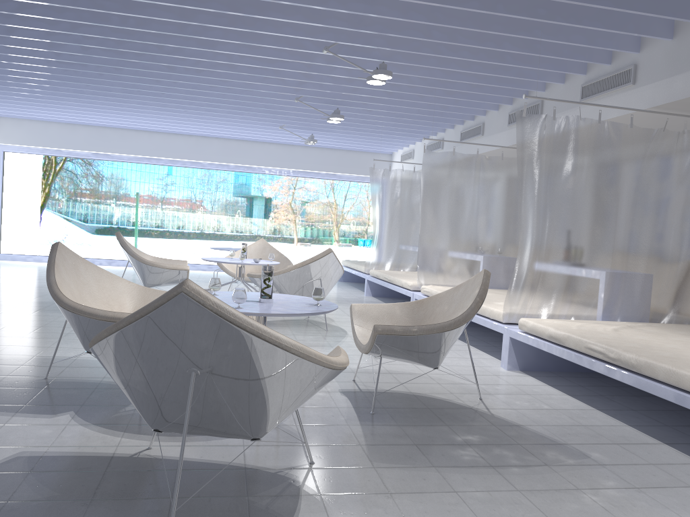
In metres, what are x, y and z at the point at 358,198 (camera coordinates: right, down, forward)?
(0.29, -1.34, 13.25)

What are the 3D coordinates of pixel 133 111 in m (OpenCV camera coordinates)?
(-3.14, -2.19, 8.88)

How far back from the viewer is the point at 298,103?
761 centimetres

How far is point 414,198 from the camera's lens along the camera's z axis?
344 inches

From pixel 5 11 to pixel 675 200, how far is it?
5395 mm

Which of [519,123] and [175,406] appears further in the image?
[519,123]

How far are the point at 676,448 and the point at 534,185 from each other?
205 cm

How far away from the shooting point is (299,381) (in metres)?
1.89

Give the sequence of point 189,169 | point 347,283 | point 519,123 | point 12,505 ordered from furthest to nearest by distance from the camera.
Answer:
point 189,169, point 347,283, point 519,123, point 12,505

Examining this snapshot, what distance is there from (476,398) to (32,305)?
444 cm

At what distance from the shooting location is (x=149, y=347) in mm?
1779

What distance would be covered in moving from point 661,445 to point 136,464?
239cm

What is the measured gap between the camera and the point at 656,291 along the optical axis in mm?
4553

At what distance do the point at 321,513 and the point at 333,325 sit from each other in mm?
3847

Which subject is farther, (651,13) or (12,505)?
(651,13)

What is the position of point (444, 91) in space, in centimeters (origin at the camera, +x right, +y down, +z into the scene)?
(109, -182, 652)

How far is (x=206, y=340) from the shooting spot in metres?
1.73

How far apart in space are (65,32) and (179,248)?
7706 millimetres

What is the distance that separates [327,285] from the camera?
18.6 ft

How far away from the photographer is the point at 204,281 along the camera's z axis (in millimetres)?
9127

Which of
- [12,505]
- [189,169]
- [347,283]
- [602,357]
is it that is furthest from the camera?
[189,169]

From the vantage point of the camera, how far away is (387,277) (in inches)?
297

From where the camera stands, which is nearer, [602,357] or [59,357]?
[602,357]
